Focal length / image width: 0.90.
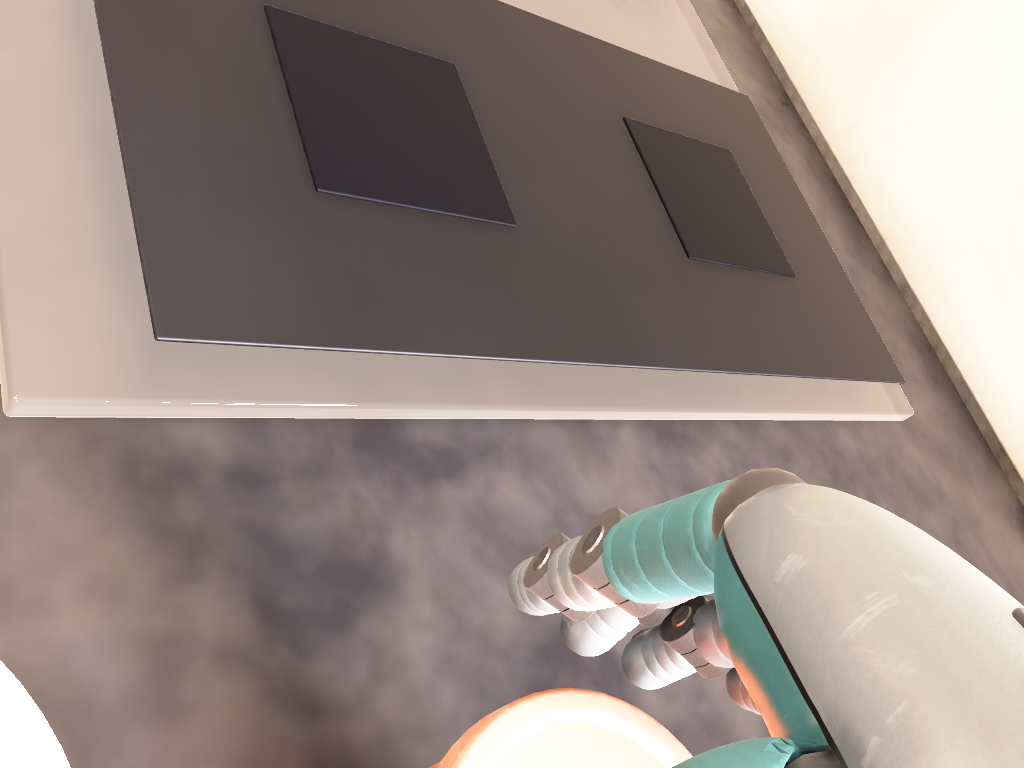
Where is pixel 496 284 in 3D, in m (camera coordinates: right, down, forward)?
(-0.006, -0.041, 0.386)

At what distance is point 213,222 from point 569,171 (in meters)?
0.21

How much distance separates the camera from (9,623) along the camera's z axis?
9.03 inches

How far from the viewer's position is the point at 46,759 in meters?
0.17

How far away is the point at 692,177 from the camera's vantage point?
21.33 inches

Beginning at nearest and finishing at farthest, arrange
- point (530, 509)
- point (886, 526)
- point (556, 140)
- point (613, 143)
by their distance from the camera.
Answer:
point (886, 526)
point (530, 509)
point (556, 140)
point (613, 143)

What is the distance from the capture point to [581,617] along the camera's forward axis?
0.659 ft

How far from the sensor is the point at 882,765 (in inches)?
3.32

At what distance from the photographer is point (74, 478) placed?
0.845ft

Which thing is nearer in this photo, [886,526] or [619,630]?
[886,526]

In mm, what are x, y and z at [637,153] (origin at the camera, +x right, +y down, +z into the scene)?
(71, -130, 521)

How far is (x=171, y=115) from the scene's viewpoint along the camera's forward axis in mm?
327

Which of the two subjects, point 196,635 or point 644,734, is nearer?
point 644,734

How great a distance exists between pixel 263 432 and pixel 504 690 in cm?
11.5

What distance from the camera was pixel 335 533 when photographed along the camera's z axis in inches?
11.71

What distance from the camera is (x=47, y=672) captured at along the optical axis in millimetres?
229

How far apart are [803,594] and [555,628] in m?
0.23

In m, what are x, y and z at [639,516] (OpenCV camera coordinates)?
(0.023, 0.024, 0.168)

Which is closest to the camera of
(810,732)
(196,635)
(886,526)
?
(810,732)

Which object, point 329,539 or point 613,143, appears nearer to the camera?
point 329,539

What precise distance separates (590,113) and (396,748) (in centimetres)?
36.0

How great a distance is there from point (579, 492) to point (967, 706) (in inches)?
11.43

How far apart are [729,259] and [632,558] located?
14.91 inches
